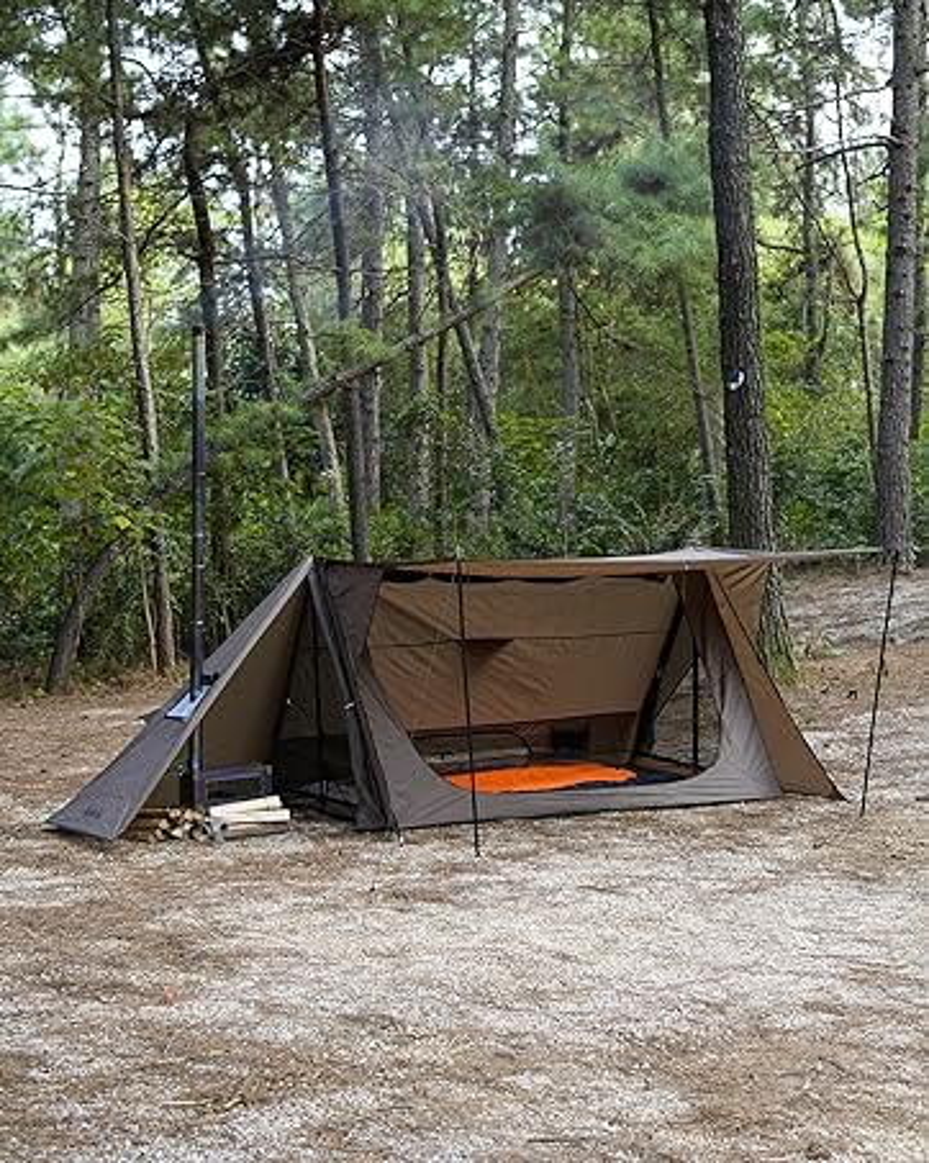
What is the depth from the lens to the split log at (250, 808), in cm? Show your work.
Edge pixels: (210, 815), (282, 803)
True span across the line of sight: about 30.4 cm
Span in pixels = sqrt((282 - 210)^2 + (815 - 803)^2) = 73 px
Focal length: about 1770 px
Depth = focal length * true span / span in pixels = 1770 * 30.4 / 73 = 737.1 cm
